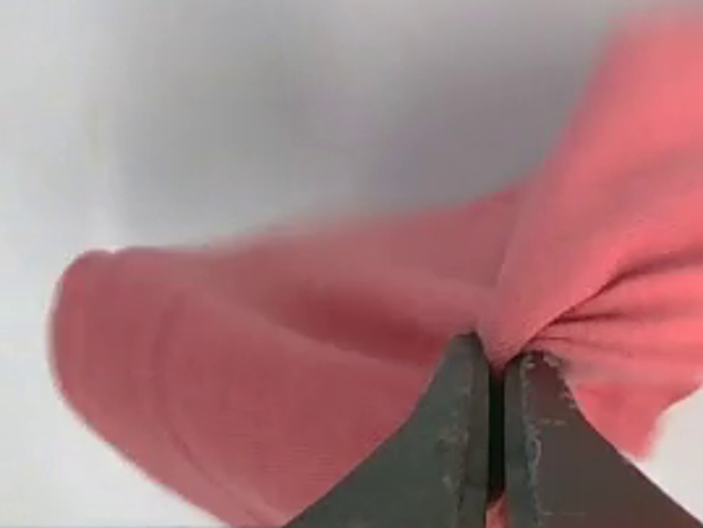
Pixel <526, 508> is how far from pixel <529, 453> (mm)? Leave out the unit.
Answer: 13
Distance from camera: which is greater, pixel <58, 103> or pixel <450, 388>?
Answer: pixel <58, 103>
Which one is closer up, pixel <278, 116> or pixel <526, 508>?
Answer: pixel <526, 508>
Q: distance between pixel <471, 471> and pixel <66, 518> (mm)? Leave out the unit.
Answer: 286
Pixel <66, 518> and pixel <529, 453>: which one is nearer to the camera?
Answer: pixel <529, 453>
